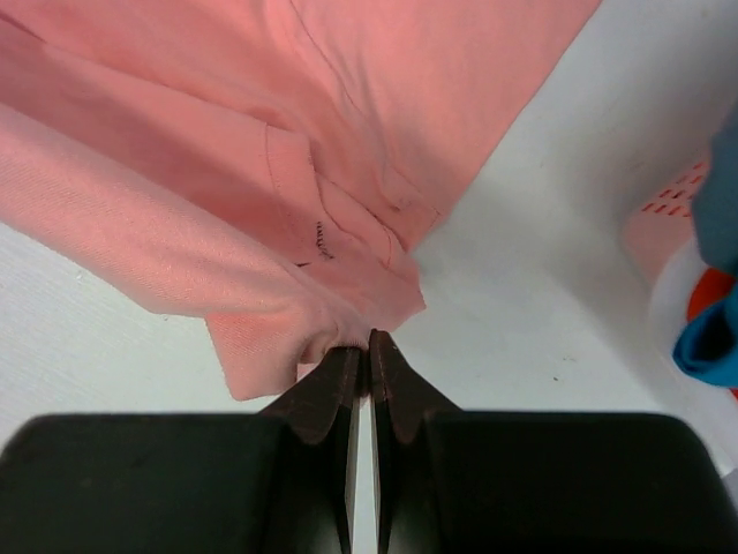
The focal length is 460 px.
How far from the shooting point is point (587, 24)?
0.23m

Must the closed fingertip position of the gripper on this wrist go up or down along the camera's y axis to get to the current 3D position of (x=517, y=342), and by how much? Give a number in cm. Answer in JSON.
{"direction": "down", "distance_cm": 2.2}

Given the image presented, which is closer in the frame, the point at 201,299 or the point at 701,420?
the point at 201,299

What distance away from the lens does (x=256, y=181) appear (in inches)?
9.40

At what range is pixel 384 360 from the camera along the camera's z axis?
10.9 cm

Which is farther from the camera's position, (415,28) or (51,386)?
(51,386)

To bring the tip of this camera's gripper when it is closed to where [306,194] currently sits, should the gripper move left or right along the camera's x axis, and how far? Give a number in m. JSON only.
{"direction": "left", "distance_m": 0.031}

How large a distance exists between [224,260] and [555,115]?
7.60 inches

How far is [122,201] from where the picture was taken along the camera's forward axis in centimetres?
15.8

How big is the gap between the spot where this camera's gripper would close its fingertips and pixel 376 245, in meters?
0.11

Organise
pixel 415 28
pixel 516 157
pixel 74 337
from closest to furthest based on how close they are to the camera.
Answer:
1. pixel 415 28
2. pixel 516 157
3. pixel 74 337

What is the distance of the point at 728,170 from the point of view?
0.432 ft

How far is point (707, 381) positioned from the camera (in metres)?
0.15

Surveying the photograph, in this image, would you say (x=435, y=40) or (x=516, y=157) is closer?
(x=435, y=40)

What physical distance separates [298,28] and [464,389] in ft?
0.77

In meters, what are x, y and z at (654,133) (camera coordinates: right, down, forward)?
(0.159, -0.078, 0.247)

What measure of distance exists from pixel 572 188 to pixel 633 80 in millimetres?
62

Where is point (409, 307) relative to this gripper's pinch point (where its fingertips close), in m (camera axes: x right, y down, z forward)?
(0.025, -0.002, 0.109)

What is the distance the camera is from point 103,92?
223 mm

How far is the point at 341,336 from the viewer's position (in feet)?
0.44

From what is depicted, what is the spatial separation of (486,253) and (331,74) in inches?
5.15

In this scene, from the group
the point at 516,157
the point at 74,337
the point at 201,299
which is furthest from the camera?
the point at 74,337

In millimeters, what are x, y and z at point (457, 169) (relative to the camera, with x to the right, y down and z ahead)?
(50, -58, 248)

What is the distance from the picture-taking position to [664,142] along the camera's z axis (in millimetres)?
249

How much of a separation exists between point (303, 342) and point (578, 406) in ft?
0.82

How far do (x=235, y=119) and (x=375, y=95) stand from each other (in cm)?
7.2

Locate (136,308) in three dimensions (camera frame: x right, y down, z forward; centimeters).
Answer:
(-13.7, 2.0, 27.1)
